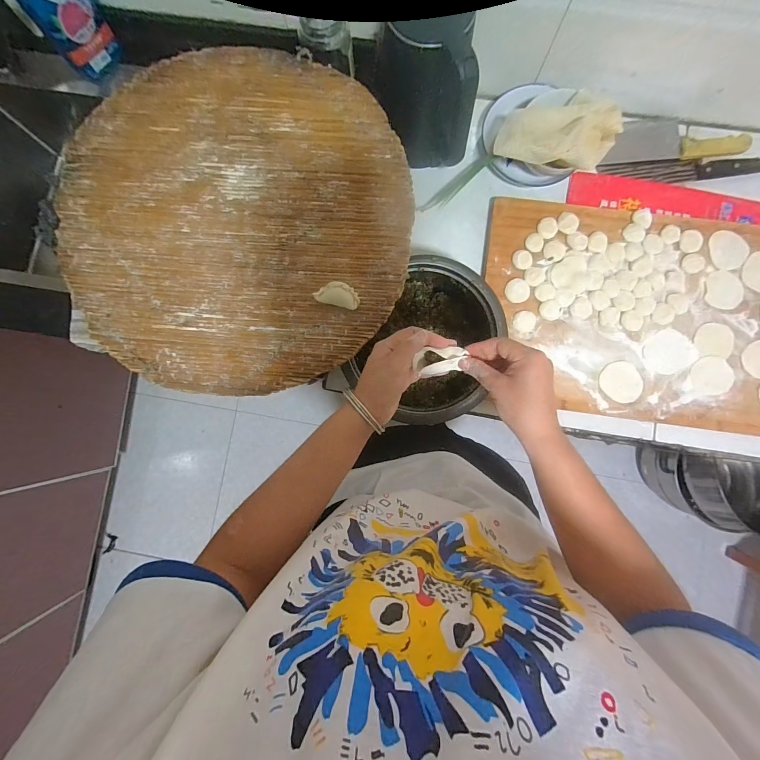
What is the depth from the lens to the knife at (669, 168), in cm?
64.5
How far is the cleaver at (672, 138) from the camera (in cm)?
64.5
